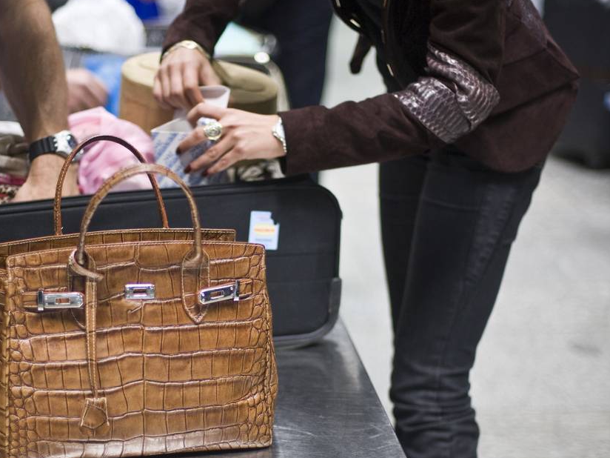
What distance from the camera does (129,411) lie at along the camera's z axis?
1120 mm

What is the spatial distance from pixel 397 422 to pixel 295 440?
37cm

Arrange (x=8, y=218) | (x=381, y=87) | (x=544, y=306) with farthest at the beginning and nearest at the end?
1. (x=381, y=87)
2. (x=544, y=306)
3. (x=8, y=218)

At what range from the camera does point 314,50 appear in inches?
113

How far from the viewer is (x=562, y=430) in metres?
2.47

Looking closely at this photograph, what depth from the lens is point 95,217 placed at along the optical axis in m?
1.39

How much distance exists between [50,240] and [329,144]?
1.43 feet

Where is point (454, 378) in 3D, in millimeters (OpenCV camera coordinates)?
(245, 245, 1530)

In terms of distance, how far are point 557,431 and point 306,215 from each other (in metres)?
1.30

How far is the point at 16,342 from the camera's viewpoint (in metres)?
1.06

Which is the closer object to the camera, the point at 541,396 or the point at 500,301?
the point at 541,396

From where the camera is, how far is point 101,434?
3.67ft

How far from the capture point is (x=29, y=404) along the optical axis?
1.08 meters

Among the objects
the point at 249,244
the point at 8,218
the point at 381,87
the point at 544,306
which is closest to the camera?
the point at 249,244

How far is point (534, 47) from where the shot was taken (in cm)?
140

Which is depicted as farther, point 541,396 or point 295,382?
point 541,396

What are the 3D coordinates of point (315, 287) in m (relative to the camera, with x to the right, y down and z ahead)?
(0.02, 0.10, 1.54)

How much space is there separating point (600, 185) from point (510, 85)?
10.1 ft

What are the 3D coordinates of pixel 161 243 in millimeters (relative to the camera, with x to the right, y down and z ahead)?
(-172, 17, 1099)

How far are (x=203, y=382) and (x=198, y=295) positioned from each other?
12cm

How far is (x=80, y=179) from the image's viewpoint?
165cm

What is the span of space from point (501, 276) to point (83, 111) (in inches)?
36.3

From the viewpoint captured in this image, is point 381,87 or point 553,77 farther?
point 381,87
